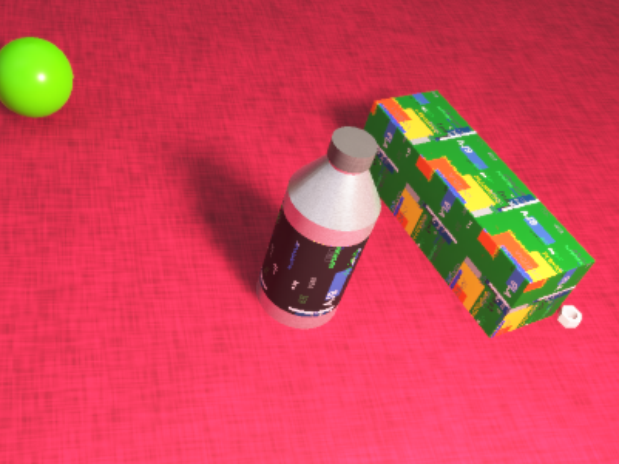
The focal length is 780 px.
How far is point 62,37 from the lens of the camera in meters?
0.756

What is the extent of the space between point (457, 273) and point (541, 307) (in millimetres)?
70

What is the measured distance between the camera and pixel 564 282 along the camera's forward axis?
2.006 feet

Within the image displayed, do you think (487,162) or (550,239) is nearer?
(550,239)

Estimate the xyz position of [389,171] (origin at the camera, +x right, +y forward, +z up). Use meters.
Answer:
(0.070, 0.688, 0.052)

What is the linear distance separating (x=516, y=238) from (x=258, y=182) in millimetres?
222

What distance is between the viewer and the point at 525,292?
0.584 metres

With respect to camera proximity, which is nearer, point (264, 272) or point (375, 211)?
point (375, 211)

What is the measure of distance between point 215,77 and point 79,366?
0.359 metres

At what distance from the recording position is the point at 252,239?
634mm

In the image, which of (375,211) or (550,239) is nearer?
(375,211)

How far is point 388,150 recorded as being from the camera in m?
0.683

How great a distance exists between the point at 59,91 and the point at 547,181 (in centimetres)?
47.1

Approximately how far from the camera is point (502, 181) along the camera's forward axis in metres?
0.649

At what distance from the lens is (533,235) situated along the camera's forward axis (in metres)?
0.612

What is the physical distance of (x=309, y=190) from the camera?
20.00 inches

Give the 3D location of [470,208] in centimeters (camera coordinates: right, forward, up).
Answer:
(12.5, 61.5, 1.8)
